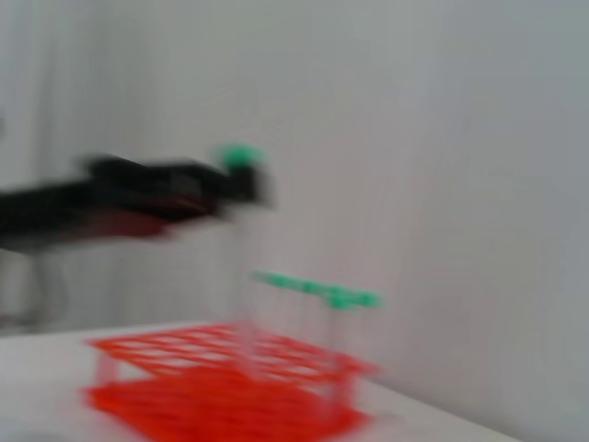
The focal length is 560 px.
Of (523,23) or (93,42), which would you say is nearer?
(523,23)

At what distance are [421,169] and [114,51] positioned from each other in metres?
0.71

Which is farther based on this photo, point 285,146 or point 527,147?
point 285,146

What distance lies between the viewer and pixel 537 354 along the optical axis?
48.0cm

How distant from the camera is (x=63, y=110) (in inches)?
42.78

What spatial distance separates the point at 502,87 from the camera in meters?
0.50

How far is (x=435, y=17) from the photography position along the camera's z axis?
55.6cm

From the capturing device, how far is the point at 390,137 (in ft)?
2.01

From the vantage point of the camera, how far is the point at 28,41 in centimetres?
108.9

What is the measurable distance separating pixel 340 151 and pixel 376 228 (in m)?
0.11

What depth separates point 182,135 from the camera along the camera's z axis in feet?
2.92

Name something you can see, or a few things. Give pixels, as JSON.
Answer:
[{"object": "rack", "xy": [222, 391]}, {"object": "tube", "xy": [241, 159]}]

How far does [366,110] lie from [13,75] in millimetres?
789

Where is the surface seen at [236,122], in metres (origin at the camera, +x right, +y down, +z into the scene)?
(-0.093, -0.143, 0.801)

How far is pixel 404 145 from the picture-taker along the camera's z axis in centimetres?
59.4

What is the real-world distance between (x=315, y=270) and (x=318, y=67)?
251mm

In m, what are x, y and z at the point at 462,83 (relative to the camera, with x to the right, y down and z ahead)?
(0.154, -0.133, 0.536)

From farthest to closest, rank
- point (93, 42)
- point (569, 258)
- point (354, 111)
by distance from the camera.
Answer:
point (93, 42) > point (354, 111) > point (569, 258)
